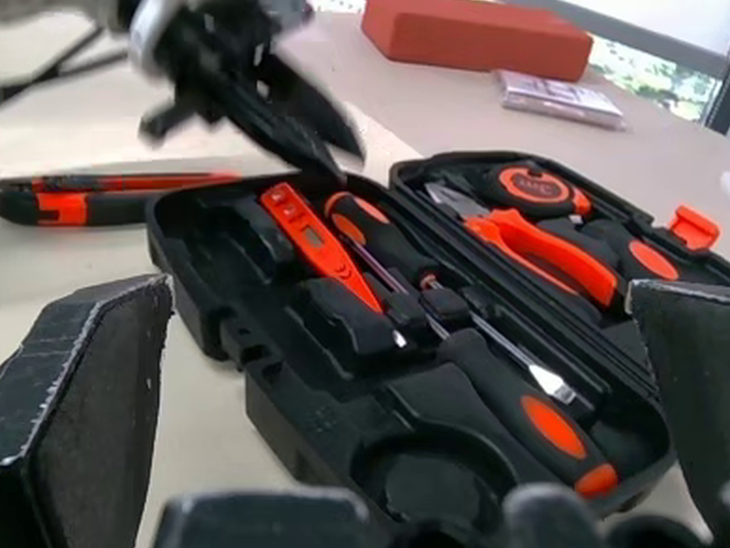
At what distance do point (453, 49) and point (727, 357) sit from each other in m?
0.720

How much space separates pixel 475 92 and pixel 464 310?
449 millimetres

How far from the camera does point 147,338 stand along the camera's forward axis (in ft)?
0.301

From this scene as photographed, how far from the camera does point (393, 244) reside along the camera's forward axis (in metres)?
0.373

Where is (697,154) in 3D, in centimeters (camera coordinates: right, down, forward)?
(31.6, -11.4, 70.7)

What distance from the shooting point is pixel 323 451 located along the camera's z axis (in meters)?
0.252

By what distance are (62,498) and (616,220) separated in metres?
0.428

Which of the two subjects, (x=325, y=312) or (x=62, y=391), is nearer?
(x=62, y=391)

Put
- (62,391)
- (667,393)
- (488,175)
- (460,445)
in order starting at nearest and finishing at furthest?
(62,391), (667,393), (460,445), (488,175)

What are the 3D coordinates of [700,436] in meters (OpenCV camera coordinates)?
(0.039, 0.019, 0.086)

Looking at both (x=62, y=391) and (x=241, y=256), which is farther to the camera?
(x=241, y=256)

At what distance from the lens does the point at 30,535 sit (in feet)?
0.198

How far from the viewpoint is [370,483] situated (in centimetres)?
24.9

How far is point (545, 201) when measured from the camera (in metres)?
0.443

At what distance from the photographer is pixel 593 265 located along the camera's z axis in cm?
37.0

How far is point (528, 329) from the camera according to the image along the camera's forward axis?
327 millimetres

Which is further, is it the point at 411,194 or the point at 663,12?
the point at 663,12

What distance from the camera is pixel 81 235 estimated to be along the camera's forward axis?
14.64 inches

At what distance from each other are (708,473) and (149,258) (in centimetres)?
32.2

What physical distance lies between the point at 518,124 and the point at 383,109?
0.127 m

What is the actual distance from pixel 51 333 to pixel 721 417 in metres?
0.071

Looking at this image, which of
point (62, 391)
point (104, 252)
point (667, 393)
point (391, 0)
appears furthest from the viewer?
point (391, 0)

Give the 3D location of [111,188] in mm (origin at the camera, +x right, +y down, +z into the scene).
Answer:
(-132, -45, 384)
